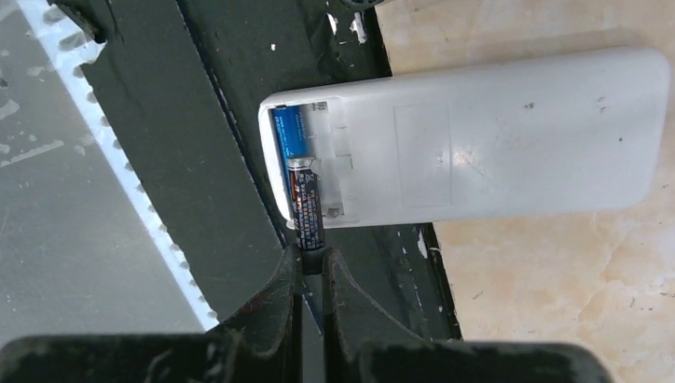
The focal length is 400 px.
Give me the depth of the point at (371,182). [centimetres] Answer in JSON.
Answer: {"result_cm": 14.8}
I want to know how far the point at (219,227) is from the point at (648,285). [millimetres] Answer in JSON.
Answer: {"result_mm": 184}
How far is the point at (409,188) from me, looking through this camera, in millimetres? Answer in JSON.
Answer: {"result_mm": 147}
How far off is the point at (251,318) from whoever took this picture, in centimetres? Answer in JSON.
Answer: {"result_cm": 8.2}
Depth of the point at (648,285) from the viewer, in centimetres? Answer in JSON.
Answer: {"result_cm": 16.7}
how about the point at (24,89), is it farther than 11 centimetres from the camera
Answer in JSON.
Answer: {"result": true}
